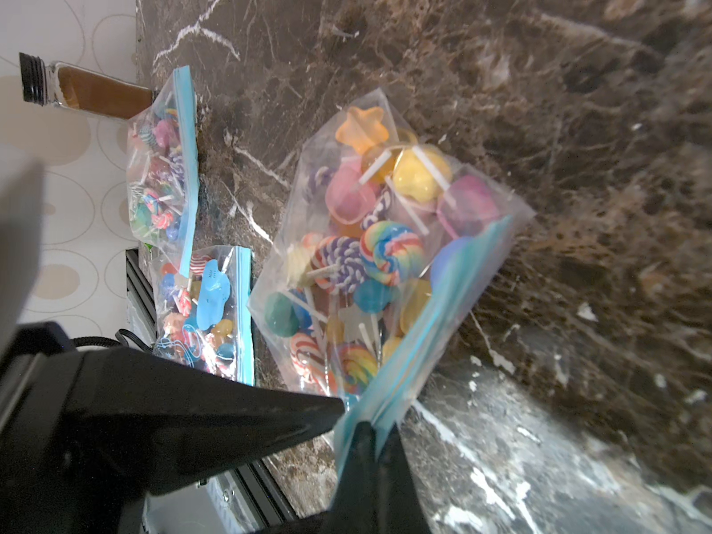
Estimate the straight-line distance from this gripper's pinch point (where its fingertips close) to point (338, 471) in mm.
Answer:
16

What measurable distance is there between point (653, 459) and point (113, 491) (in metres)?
0.17

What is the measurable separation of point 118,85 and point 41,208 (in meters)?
0.25

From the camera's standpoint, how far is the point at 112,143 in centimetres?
49.2

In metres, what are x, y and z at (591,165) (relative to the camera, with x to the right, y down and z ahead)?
(0.073, -0.029, 0.088)

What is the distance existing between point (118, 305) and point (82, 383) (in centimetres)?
60.8

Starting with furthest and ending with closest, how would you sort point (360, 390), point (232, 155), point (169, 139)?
1. point (169, 139)
2. point (232, 155)
3. point (360, 390)

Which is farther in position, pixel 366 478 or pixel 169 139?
pixel 169 139

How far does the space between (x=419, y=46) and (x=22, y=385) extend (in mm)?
173

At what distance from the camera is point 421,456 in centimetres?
14.4

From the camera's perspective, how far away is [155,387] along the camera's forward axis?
9.5cm

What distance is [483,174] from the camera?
111mm

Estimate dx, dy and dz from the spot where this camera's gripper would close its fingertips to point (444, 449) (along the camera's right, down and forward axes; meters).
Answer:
(0.034, 0.028, 0.039)

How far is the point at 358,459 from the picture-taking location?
0.249ft

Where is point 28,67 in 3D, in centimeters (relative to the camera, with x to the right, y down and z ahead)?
(-31.2, -17.8, 30.6)

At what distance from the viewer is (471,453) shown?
125mm

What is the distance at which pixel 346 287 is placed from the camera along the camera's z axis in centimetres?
13.7

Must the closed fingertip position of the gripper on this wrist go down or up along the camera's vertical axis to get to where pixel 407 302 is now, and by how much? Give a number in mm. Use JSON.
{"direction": "up", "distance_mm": 37}

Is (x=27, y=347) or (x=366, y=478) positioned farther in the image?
(x=27, y=347)

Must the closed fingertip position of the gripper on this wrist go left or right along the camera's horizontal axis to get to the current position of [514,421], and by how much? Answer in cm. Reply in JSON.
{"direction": "right", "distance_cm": 5.4}

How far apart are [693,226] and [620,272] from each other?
0.063 feet

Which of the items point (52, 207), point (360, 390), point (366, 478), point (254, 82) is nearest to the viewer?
point (366, 478)

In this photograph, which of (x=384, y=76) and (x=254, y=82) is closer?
(x=384, y=76)

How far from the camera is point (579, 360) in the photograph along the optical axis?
9.5 centimetres

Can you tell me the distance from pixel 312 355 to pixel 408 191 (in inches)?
3.56

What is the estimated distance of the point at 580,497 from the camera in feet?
0.32

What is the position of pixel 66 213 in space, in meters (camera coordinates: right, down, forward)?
(-0.444, -0.077, 0.490)
